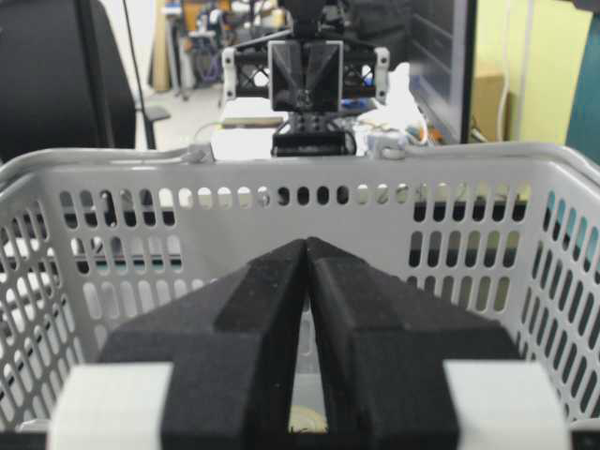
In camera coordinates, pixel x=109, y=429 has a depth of 70mm.
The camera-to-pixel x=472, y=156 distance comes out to 406mm.
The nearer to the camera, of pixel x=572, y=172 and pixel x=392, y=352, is pixel x=392, y=352.
